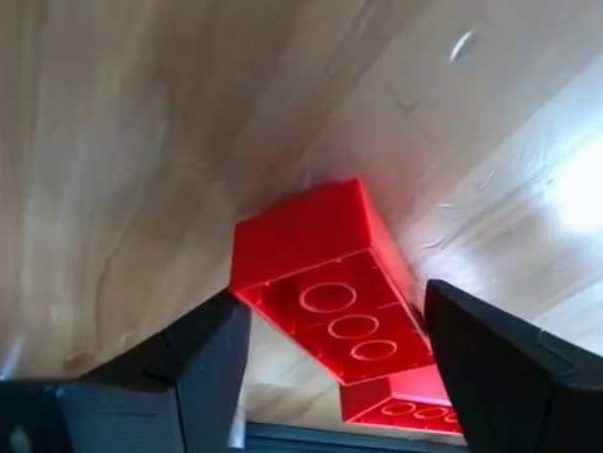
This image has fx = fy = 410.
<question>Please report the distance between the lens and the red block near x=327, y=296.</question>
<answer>around 9.6 centimetres</answer>
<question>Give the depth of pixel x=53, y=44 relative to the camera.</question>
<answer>around 6.9 centimetres</answer>
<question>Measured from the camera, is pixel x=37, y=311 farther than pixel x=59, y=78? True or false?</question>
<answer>true</answer>
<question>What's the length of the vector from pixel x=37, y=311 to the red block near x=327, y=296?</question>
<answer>around 9.9 centimetres</answer>
